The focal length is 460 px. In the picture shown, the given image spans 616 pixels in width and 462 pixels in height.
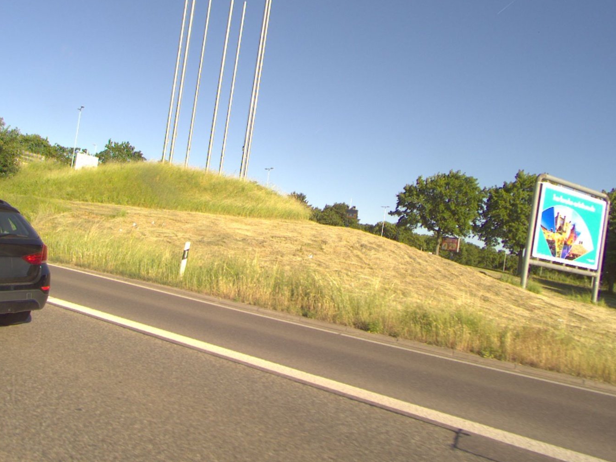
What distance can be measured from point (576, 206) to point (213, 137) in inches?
1101

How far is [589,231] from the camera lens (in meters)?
36.1

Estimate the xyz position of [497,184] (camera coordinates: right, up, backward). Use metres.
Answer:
(27.73, 6.52, -71.13)

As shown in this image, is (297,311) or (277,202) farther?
(277,202)

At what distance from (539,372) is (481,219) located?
6833 centimetres

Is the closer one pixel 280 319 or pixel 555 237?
pixel 280 319

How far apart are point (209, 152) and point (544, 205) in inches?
1000

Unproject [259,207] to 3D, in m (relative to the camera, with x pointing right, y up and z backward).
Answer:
(-3.58, 1.66, -32.96)

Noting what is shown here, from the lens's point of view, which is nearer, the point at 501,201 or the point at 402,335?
the point at 402,335

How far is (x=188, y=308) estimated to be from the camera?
28.5ft

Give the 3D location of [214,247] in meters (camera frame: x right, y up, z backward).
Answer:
(-4.00, -0.68, -19.07)

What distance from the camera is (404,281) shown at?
1891cm

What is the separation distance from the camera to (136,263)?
39.4 ft

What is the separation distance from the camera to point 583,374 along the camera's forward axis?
327 inches

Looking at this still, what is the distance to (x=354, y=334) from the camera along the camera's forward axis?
9.04m

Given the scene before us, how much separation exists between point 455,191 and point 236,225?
49.5 metres

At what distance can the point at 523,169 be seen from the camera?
7018cm

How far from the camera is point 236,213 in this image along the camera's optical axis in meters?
31.0

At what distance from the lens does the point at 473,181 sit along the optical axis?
66.4m

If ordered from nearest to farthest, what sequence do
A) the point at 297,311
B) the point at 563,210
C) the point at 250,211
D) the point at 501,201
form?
the point at 297,311, the point at 250,211, the point at 563,210, the point at 501,201

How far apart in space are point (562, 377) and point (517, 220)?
62.3 meters

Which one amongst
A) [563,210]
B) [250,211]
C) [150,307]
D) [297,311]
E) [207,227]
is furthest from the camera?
[563,210]

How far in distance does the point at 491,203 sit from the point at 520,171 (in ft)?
19.0
